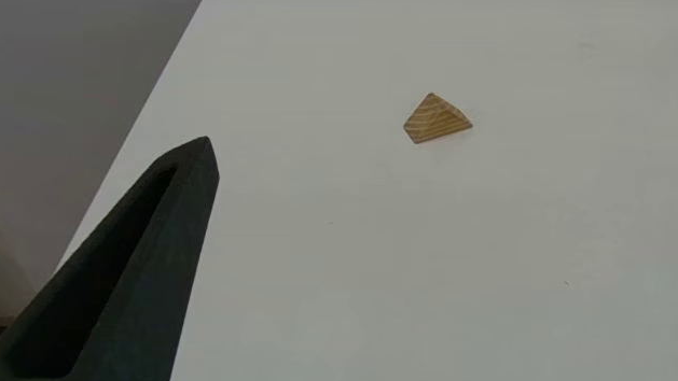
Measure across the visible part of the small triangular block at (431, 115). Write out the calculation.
Physical span: about 4.2 cm
Endpoints: (404, 124), (456, 108)
Span in pixels = sqrt((456 - 404)^2 + (124 - 108)^2) = 54 px
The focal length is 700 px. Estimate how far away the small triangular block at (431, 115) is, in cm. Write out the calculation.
Depth = focal length * physical span / span in pixels = 700 * 4.2 / 54 = 54.4 cm
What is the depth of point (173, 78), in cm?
58.1
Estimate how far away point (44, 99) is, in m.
0.85
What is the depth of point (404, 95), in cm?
55.9
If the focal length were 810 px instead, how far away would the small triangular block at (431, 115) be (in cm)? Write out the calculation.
Depth = focal length * physical span / span in pixels = 810 * 4.2 / 54 = 63.0 cm
